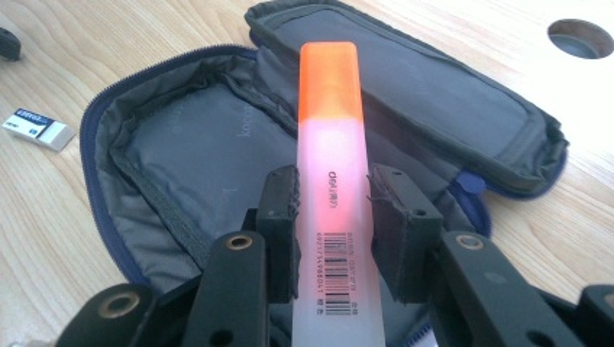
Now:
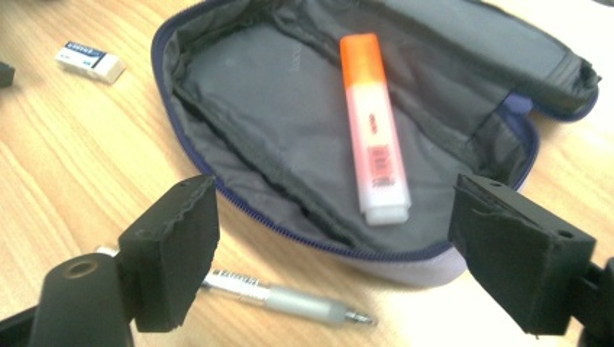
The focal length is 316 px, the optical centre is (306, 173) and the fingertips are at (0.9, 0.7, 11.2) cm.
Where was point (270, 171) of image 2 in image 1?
[200, 253]
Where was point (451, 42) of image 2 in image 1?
[397, 114]
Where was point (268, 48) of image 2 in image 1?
[219, 112]
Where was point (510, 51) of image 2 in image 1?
[464, 121]
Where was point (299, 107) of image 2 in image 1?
[244, 178]
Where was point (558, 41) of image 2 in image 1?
[522, 102]
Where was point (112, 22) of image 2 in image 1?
[70, 84]
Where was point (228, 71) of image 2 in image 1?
[173, 138]
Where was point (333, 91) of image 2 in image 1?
[284, 160]
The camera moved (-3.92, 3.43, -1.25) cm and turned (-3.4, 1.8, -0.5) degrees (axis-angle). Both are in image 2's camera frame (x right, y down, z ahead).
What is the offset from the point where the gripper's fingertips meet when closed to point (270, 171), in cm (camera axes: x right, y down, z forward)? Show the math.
Same point in image 1: (200, 253)
Lens distortion: small
With the camera's turn undone = (200, 253) rotated by (3.4, -1.8, 0.5) degrees = (190, 233)
Shift in x = 190 − 270 = -80 px
Pixels from centre = 190 − 306 = -116 px
Depth = (focal length × move right − pixels from centre × move ahead) ÷ shift = (316 × (-3.92) − (-116) × (-1.25)) ÷ (-80) = (-1238.72 − 145) ÷ (-80) = -1383.72 ÷ (-80) = 17.3 cm
Right of the camera = (x − centre x) × depth ÷ focal length = (270 − 306) × 17.3 ÷ 316 = -2.0 cm
Down from the camera = (y − centre y) × depth ÷ focal length = (171 − 173) × 17.3 ÷ 316 = -0.1 cm
Offset = (right, down, depth) − fingertips = (-2.0, -0.1, 17.3) − (0.9, 0.7, 11.2) = (-2.9, -0.8, 6.1) cm
Would closing now pinch that exact spot? no
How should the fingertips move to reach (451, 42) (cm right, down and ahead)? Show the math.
Same point in image 1: (397, 114)
Lens distortion: small
With the camera's turn undone = (397, 114) rotated by (3.4, -1.8, 0.5) degrees = (388, 96)
Shift in x = 388 − 451 = -63 px
Pixels from centre = 388 − 306 = 82 px
Depth = (focal length × move right − pixels from centre × move ahead) ÷ shift = (316 × (-3.92) − 82 × (-1.25)) ÷ (-63) = (-1238.72 − (-102.5)) ÷ (-63) = -1136.22 ÷ (-63) = 18.0 cm
Right of the camera = (x − centre x) × depth ÷ focal length = (451 − 306) × 18.0 ÷ 316 = 8.3 cm
Down from the camera = (y − centre y) × depth ÷ focal length = (42 − 173) × 18.0 ÷ 316 = -7.5 cm
Offset = (right, down, depth) − fingertips = (8.3, -7.5, 18.0) − (0.9, 0.7, 11.2) = (7.4, -8.2, 6.8) cm
Would closing now pinch that exact spot? no
